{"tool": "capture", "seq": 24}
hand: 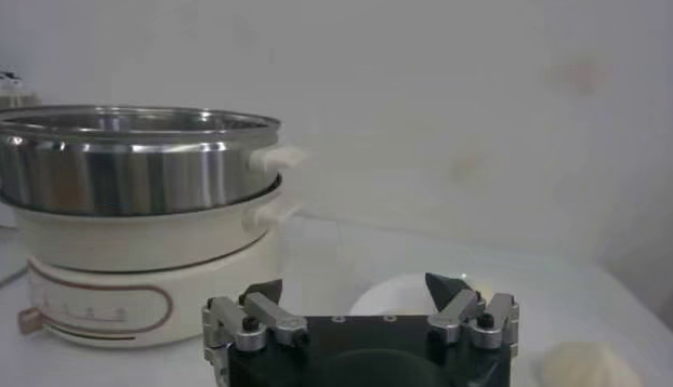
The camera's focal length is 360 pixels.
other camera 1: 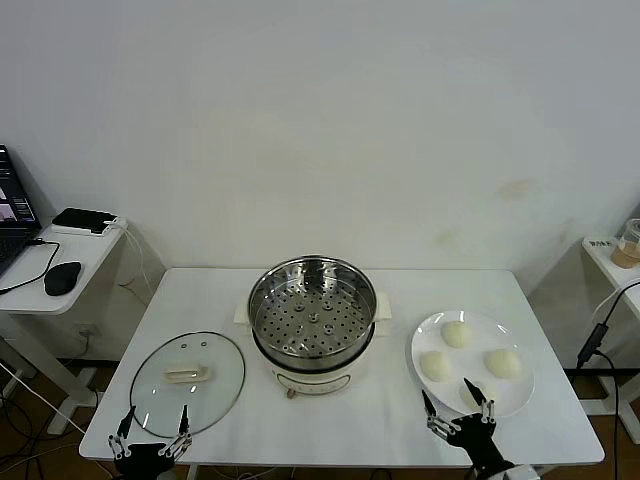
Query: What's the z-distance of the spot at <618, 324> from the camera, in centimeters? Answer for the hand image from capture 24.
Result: ~46.6 centimetres
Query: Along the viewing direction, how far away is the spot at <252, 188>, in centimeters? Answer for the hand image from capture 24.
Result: ~38.5 centimetres
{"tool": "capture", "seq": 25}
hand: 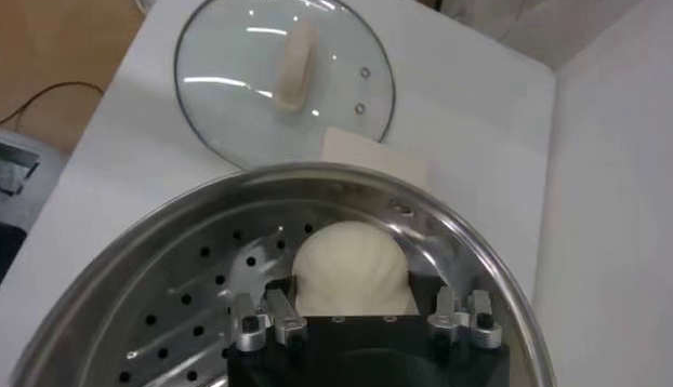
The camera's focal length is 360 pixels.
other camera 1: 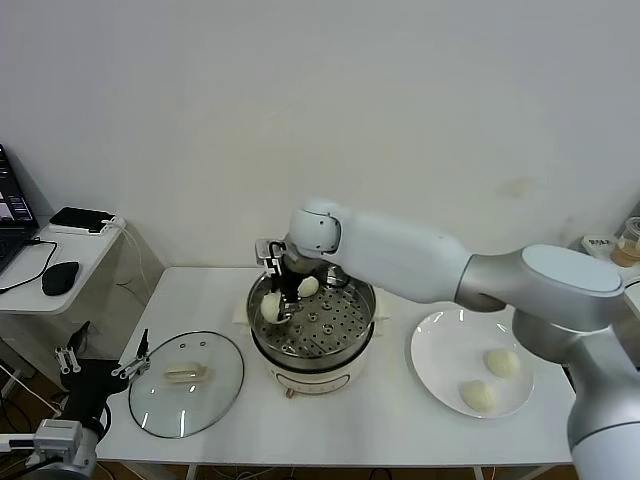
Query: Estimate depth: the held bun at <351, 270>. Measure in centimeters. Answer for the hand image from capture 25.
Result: ~22.9 centimetres
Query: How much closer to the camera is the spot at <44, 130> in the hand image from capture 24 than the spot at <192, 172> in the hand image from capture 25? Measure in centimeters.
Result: 11.9 centimetres
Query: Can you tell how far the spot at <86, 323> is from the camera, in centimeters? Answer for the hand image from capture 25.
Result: ~19.0 centimetres
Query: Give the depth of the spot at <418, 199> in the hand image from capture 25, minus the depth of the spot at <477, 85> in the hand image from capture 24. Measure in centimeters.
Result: -37.1 centimetres
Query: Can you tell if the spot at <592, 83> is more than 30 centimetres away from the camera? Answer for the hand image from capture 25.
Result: yes
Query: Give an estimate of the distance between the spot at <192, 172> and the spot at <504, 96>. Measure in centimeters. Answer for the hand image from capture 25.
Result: ~47.2 centimetres
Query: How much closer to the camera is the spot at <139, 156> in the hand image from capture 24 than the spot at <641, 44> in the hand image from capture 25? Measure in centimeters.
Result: 18.1 centimetres
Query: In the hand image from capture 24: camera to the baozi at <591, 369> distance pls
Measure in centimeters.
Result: ~33.7 centimetres
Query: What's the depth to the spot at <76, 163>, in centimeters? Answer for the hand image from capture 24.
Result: ~29.0 centimetres
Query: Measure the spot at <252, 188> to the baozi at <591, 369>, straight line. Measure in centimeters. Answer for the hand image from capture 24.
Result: ~38.4 centimetres
